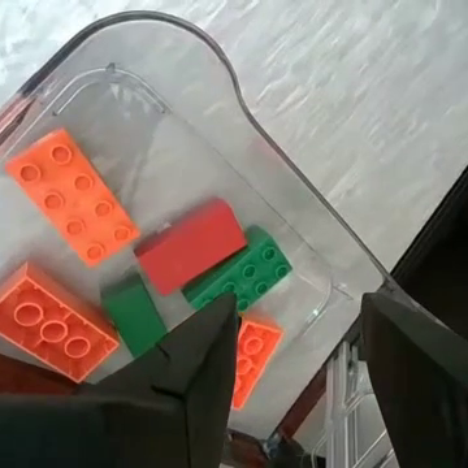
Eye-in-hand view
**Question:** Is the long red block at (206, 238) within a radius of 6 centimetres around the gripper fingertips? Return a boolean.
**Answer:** false

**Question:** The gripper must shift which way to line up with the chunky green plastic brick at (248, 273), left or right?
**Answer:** left

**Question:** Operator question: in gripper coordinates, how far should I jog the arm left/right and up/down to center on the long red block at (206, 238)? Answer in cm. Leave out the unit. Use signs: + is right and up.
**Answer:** -3.5, -2.7

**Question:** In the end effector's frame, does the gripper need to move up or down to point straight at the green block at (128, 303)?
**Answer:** down

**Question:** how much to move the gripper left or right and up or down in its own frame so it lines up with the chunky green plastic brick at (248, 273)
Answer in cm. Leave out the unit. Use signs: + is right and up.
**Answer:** -1.0, -5.3

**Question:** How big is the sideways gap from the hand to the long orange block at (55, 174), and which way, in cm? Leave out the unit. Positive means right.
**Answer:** -10.0

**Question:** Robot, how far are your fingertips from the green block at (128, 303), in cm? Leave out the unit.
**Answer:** 15.1

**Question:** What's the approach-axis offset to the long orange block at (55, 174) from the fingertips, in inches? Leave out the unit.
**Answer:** 3.8

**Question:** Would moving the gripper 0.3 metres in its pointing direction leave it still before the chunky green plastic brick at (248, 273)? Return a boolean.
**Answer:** false

